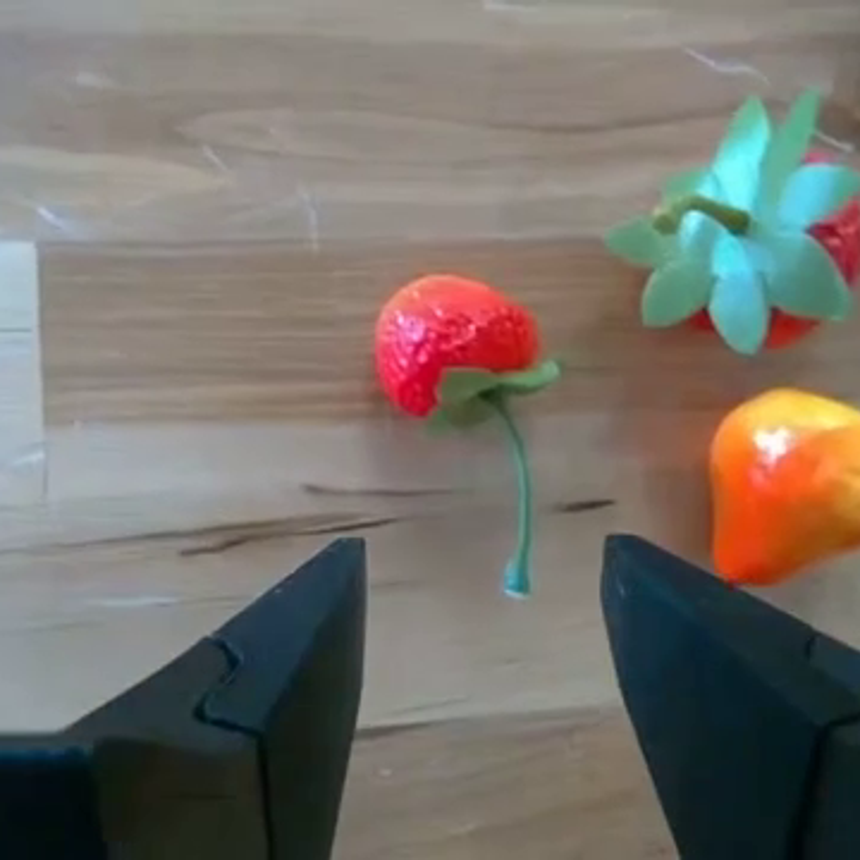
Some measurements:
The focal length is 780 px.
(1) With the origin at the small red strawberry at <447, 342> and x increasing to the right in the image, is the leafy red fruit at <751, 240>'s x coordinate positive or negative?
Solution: Positive
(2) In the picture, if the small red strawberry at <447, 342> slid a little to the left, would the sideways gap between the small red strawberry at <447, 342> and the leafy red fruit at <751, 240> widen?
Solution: Yes
